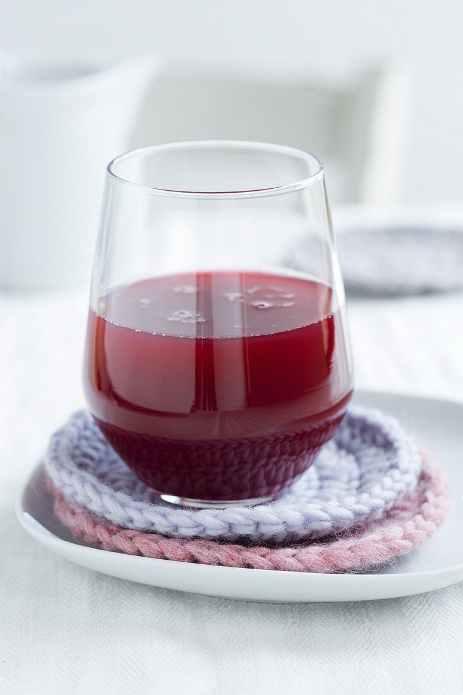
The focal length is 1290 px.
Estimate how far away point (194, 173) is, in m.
0.48
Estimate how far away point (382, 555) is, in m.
0.38
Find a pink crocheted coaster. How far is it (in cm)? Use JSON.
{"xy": [288, 557], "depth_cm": 37.6}
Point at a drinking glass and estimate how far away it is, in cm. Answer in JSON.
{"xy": [218, 321], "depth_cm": 38.8}
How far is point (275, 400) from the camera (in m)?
0.39
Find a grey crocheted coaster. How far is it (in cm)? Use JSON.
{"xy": [295, 515], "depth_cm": 38.6}
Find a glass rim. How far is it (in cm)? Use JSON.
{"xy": [225, 146], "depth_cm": 44.1}
